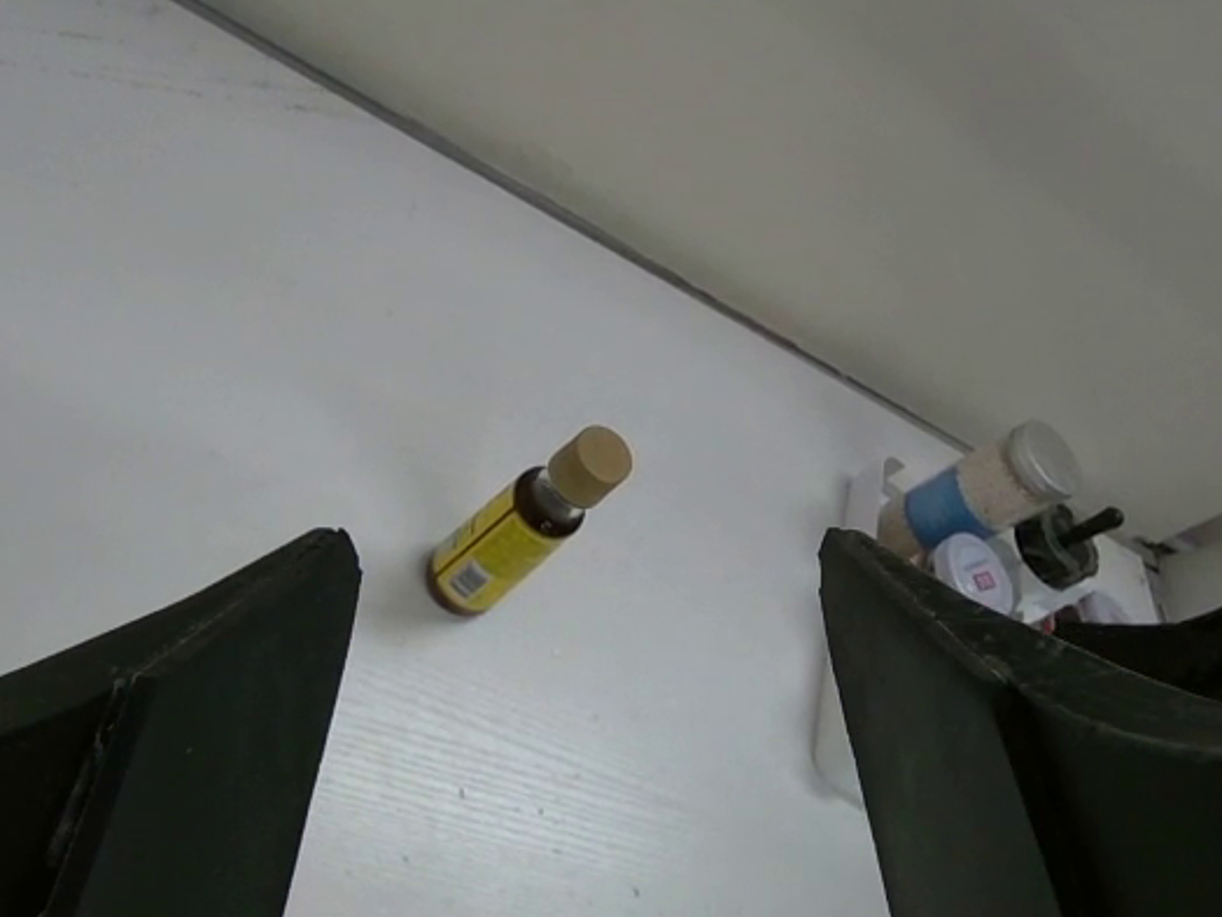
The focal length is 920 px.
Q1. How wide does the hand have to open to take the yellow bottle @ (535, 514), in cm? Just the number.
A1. 3.5

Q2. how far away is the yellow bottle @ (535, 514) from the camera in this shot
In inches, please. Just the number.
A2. 16.1

